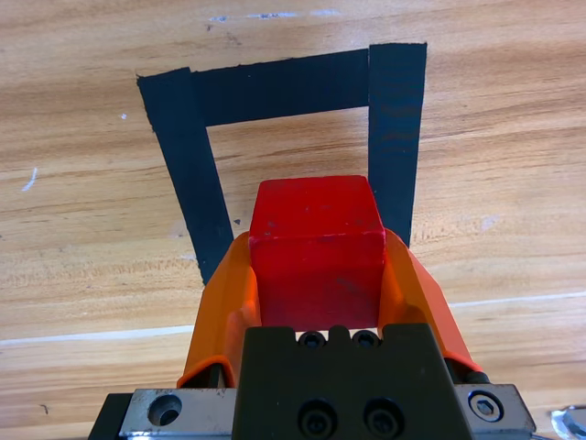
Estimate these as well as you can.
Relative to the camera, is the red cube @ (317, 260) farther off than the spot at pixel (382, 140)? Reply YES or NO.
NO
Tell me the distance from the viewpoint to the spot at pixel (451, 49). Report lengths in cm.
approximately 12.4cm
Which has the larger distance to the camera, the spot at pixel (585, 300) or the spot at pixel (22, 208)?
the spot at pixel (585, 300)
